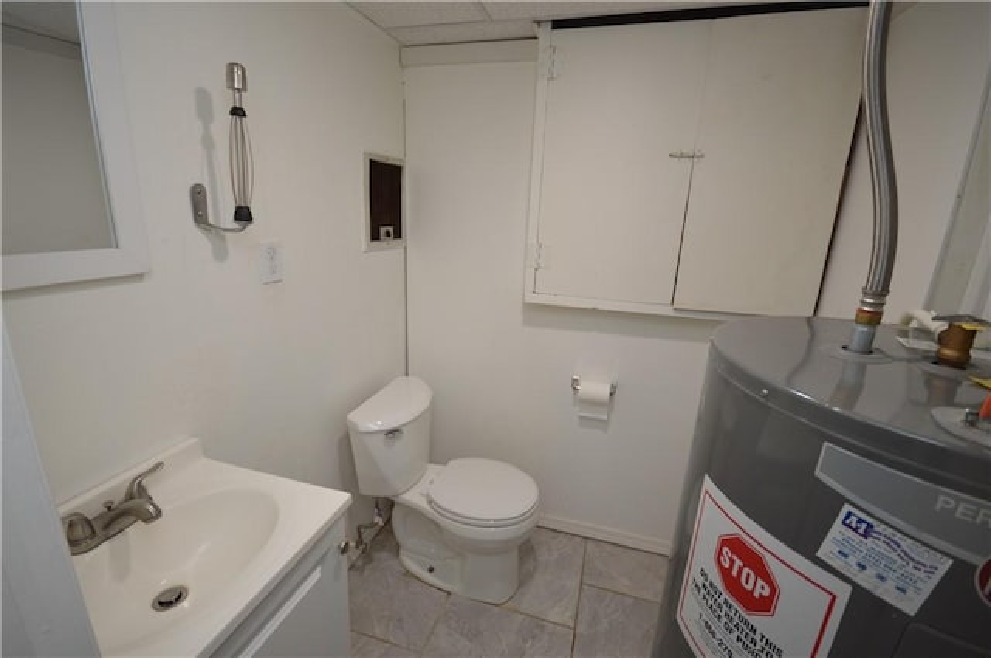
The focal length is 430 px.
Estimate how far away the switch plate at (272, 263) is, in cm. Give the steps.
Opposite edges: (270, 242), (272, 284)
True size: about 11.9 cm
Apparent size = sqrt((272 - 270)^2 + (284 - 242)^2) = 42 px
Distance from the camera = focal length * true size / apparent size = 430 * 11.9 / 42 = 121.8 cm
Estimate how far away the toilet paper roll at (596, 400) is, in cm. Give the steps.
Opposite edges: (594, 379), (594, 420)
True size: about 16.9 cm
Apparent size = 420 - 379 = 41 px
Distance from the camera = focal length * true size / apparent size = 430 * 16.9 / 41 = 177.2 cm
